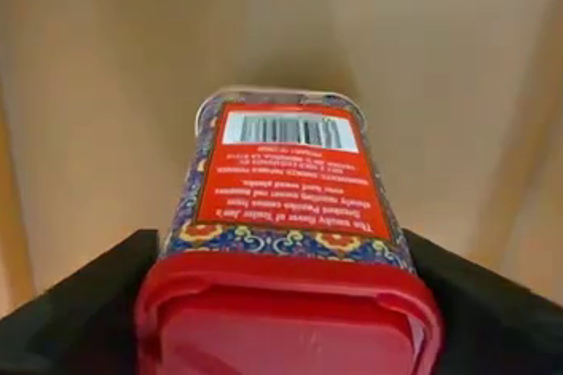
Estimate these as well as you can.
<question>whats the distance to the red spice box located at (289, 316) from the gripper fingers</question>
<answer>0.034 metres</answer>
